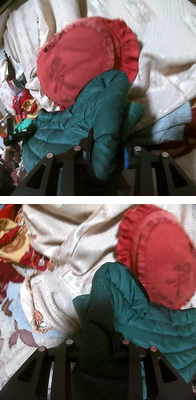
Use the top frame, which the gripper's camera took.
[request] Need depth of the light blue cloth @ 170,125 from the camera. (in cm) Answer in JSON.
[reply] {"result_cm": 13.0}
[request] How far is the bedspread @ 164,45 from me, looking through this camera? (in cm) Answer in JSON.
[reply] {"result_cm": 15.1}
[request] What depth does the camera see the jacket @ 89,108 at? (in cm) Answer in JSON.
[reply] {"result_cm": 16.5}
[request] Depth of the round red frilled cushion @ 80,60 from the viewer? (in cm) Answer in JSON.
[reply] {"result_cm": 24.5}
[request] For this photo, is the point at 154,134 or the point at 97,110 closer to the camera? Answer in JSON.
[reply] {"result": "point at 97,110"}
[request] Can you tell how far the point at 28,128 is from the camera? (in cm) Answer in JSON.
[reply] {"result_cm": 30.5}
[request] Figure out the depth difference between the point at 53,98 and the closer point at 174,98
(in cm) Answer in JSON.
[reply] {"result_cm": 23.4}
